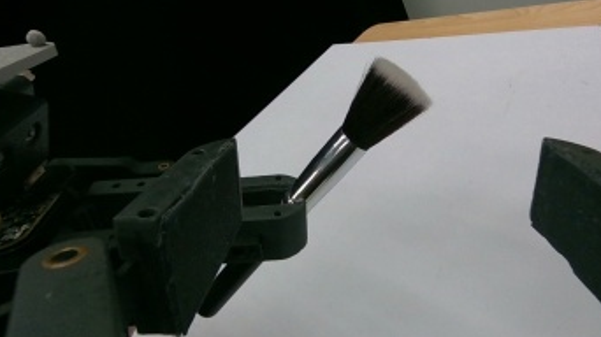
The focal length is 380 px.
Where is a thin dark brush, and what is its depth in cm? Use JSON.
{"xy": [391, 100], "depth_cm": 13.0}
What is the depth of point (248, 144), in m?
0.514
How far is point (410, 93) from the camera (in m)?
0.129
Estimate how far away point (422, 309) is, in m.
0.234
